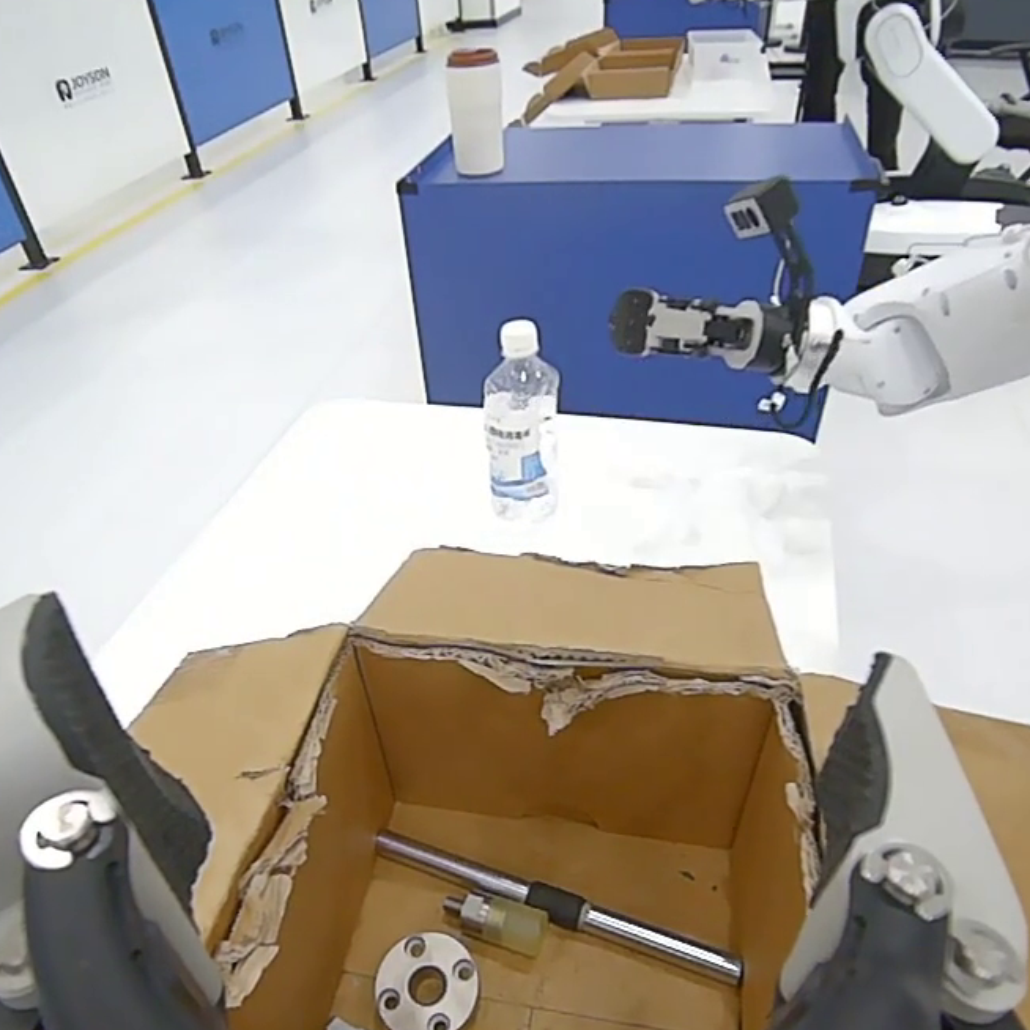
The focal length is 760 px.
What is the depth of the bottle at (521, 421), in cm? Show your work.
Real size: about 17.9 cm
Opposite edges: (521, 320), (521, 517)
Size in pixels = 517 - 320 = 197 px
Depth = focal length * real size / size in pixels = 760 * 17.9 / 197 = 69.1 cm
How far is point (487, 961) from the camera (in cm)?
42.6
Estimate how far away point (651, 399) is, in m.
1.124
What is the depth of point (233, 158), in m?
4.371
